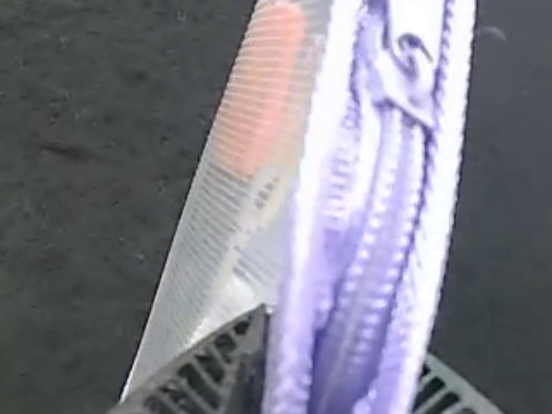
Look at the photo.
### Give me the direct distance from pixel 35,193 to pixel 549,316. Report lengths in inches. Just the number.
8.8

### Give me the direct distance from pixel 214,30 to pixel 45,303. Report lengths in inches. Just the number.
5.8

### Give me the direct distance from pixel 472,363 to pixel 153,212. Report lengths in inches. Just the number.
5.7

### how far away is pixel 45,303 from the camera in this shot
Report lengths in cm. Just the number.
28.2

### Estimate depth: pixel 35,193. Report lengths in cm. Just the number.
29.9

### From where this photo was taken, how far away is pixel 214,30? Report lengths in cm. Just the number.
35.8

